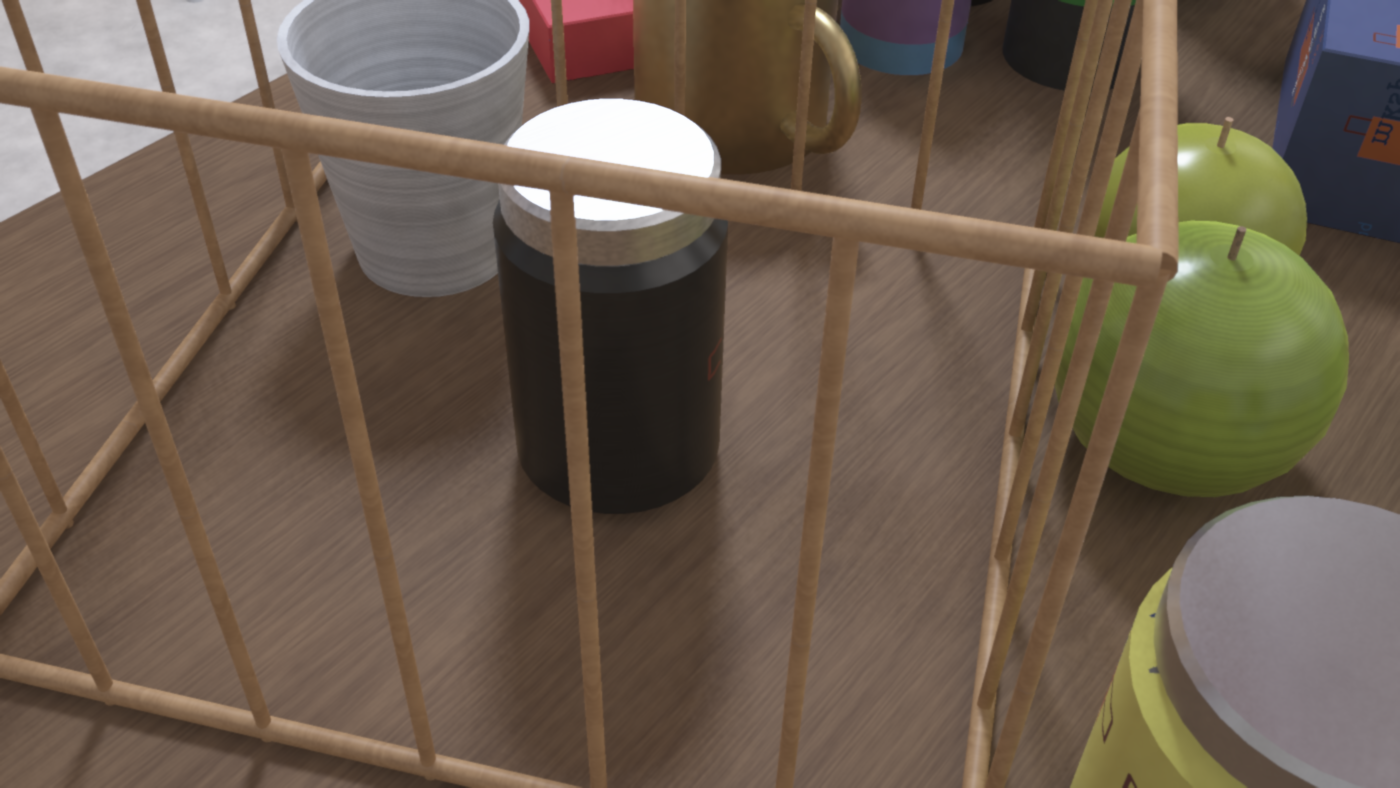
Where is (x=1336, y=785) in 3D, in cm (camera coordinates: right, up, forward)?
(11.3, -7.0, 24.9)

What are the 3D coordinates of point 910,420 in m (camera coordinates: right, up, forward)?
(0.069, -0.009, 0.457)

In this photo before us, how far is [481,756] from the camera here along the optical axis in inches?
14.39

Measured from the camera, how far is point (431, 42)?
0.497m

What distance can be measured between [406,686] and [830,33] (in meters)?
0.283

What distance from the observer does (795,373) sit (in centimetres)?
47.3

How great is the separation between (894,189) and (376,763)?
30.4 centimetres

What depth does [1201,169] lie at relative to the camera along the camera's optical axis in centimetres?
45.2

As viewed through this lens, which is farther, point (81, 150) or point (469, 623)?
point (81, 150)

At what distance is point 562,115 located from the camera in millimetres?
381

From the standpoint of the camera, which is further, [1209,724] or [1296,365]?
[1296,365]

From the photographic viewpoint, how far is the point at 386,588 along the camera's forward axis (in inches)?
12.01

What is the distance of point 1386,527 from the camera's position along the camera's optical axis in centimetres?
29.2

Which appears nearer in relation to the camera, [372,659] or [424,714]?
[424,714]

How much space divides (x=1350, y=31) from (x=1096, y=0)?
11.8 centimetres

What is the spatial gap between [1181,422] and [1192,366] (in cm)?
1.6

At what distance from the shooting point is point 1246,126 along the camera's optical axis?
0.586 metres
